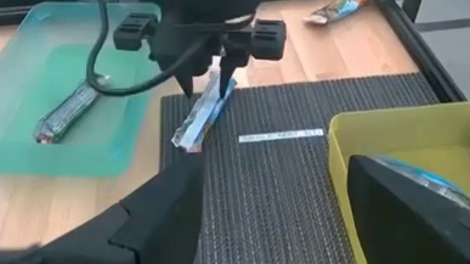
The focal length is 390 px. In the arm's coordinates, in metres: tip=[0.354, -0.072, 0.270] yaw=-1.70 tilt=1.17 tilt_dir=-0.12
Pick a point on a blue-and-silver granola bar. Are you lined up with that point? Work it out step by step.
Blue-and-silver granola bar: pixel (202, 116)
Going straight down, the gripper lands: below the image
Offset right in the image ≈ -0.062 m
Offset up in the image ≈ 0.270 m
Image right, in the arm's axes = (cos(yaw), sin(yaw)) = (cos(-1.70), sin(-1.70)) = (-0.129, -0.992)
Image up, in the arm's axes = (-sin(yaw), cos(yaw)) = (0.992, -0.129)
Move = offset right × image right + offset up × image up = -0.062 × (-0.129, -0.992) + 0.270 × (0.992, -0.129) = (0.276, 0.027) m
Target = tip + move = (0.354, -0.072) + (0.276, 0.027) = (0.630, -0.045) m
Length of the move = √(0.276² + 0.027²) = 0.277 m
Lined up (within 0.02 m)? 0.277 ≥ 0.02, so no
